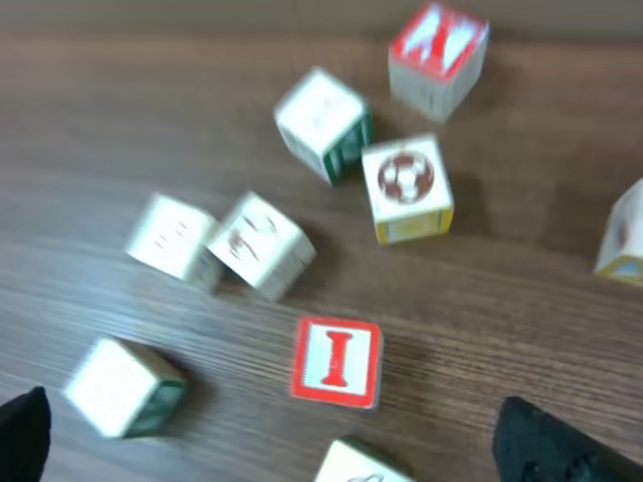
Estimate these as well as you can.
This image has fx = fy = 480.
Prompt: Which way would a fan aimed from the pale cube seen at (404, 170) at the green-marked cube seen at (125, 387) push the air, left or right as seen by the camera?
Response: Left.

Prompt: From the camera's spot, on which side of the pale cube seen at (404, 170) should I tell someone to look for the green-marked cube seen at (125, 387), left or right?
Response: Left.

